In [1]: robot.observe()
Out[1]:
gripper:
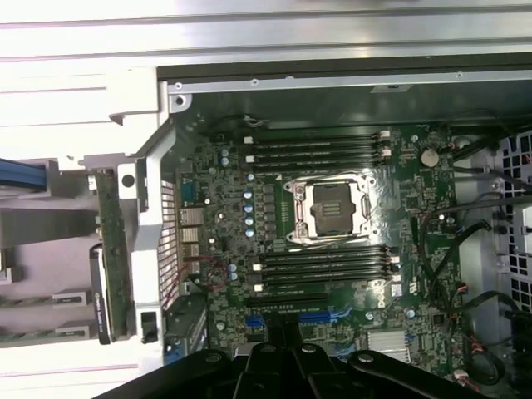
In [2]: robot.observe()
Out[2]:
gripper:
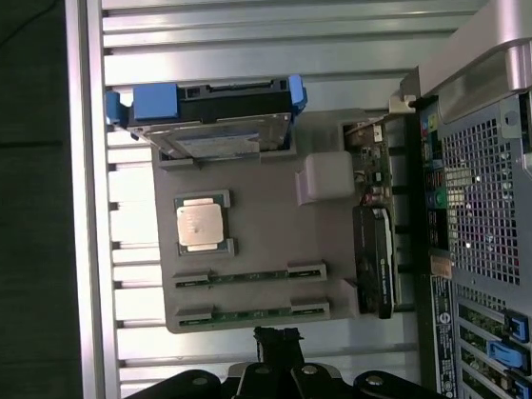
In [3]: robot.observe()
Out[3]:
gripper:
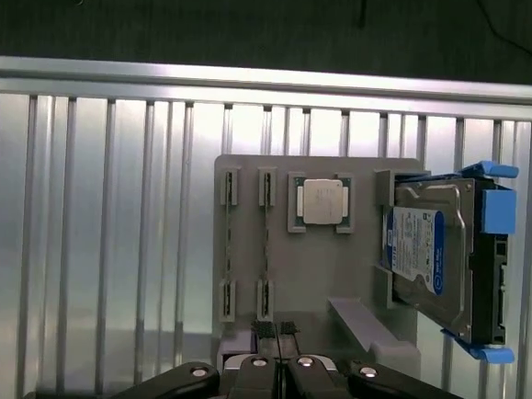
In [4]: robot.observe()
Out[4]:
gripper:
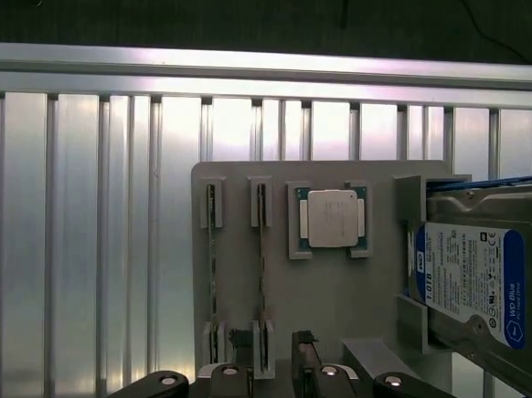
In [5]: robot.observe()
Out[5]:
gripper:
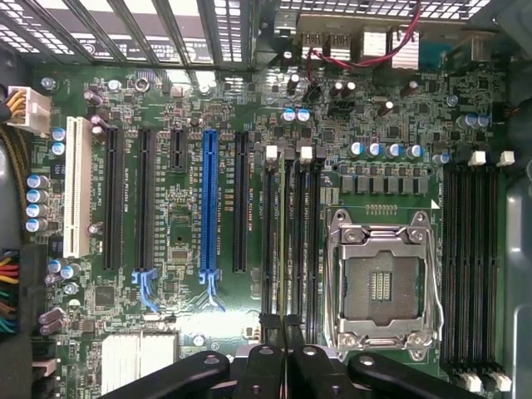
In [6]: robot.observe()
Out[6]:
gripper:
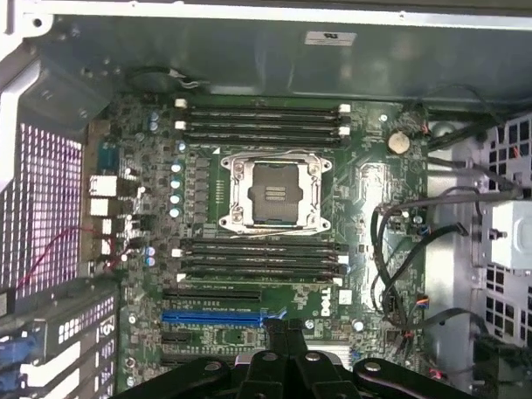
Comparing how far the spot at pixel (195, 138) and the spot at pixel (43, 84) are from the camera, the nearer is the spot at pixel (43, 84).
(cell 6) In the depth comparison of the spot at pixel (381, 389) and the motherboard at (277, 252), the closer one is the spot at pixel (381, 389).
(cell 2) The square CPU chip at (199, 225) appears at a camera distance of 35.5 centimetres.
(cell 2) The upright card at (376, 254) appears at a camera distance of 29.9 centimetres.
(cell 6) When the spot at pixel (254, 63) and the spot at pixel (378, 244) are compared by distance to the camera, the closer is the spot at pixel (254, 63).
